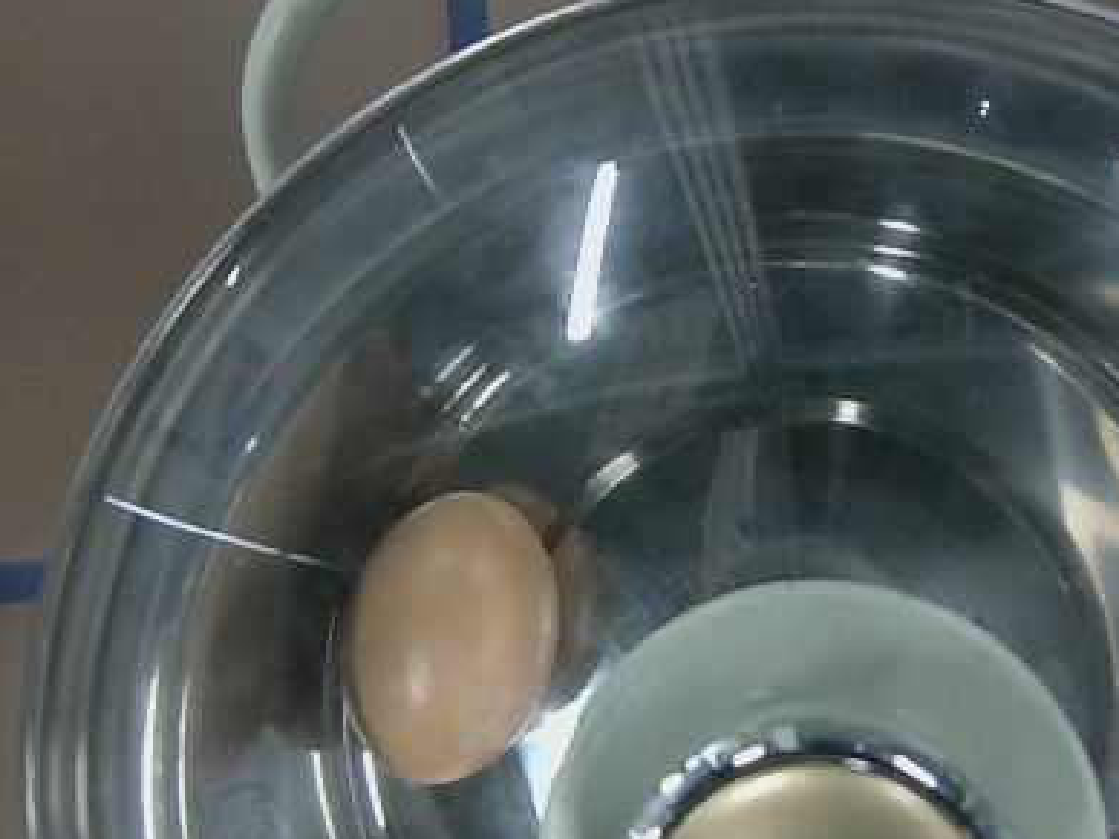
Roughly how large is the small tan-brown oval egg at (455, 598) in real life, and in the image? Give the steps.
True size ~ 5.7 cm
Opposite edges: (433, 783), (469, 494)
Apparent size = sqrt((469 - 433)**2 + (783 - 494)**2) = 291 px
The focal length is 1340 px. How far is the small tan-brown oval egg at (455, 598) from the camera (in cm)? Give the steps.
Depth = focal length * true size / apparent size = 1340 * 5.7 / 291 = 26.2 cm
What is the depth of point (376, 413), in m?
0.23
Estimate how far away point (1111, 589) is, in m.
0.28
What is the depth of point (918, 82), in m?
0.20
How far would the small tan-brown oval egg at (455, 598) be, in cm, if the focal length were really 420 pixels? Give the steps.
Depth = focal length * true size / apparent size = 420 * 5.7 / 291 = 8.2 cm
